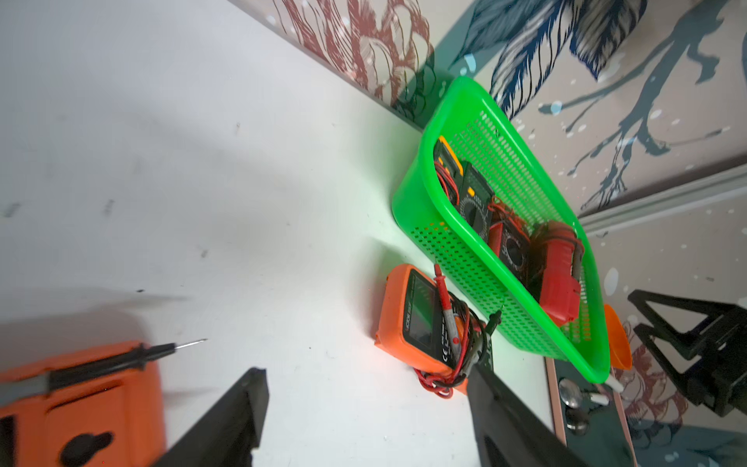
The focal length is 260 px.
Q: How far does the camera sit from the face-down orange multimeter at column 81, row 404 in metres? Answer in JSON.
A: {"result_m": 0.118}
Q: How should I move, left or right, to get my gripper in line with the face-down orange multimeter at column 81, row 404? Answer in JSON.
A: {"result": "left"}
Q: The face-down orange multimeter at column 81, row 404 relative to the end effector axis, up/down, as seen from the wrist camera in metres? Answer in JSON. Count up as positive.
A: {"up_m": -0.032}
